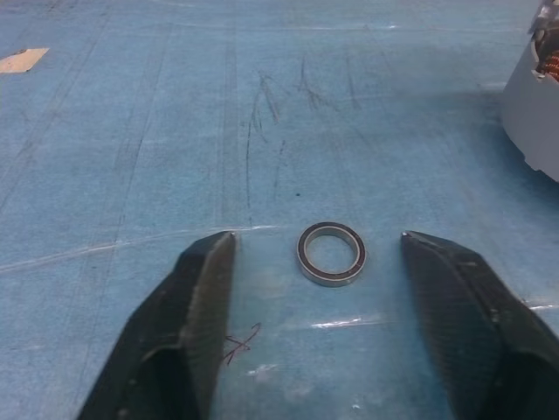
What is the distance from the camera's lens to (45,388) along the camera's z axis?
0.277ft

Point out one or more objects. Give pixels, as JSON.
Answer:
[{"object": "small metal ring", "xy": [331, 252]}]

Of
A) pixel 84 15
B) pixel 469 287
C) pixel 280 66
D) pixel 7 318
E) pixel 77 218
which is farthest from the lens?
pixel 84 15

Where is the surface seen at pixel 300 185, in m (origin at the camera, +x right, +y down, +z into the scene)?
(0.007, -0.011, 0.131)

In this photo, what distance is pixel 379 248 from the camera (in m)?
0.113

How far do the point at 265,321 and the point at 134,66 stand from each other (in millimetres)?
162

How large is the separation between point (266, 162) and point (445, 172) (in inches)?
2.79

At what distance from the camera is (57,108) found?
16.0cm

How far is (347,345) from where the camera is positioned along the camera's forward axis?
93 mm

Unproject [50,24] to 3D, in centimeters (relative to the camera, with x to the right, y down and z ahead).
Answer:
(-15.2, -12.6, 22.2)

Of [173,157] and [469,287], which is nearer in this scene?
[469,287]

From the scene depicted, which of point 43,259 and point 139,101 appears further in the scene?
point 139,101

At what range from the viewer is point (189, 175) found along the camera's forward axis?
13.2cm

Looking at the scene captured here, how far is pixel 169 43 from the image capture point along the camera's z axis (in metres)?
0.207

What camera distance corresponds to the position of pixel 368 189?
5.10 inches

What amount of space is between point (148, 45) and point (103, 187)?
0.119 metres

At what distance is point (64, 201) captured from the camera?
0.410 ft

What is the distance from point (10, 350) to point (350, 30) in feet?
0.766
